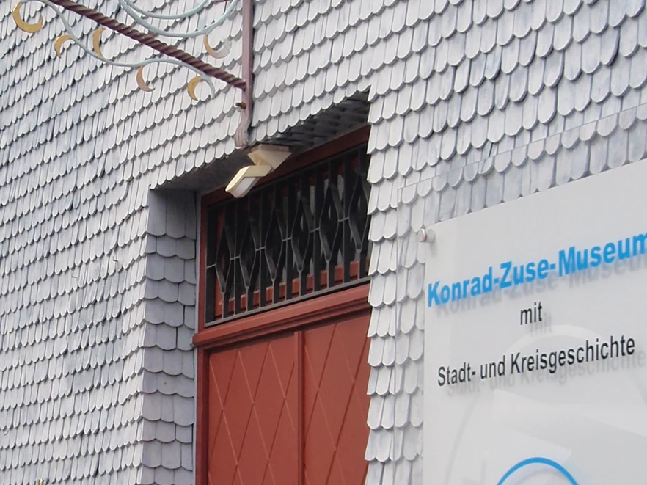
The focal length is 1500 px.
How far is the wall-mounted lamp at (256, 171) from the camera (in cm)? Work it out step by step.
Endpoints: (229, 193), (283, 146)
True size ~ 31.4 cm
Size in the image = sqrt((283 - 229)**2 + (193 - 146)**2) = 72 px
Distance from the camera = focal length * true size / size in the image = 1500 * 31.4 / 72 = 654.2 cm
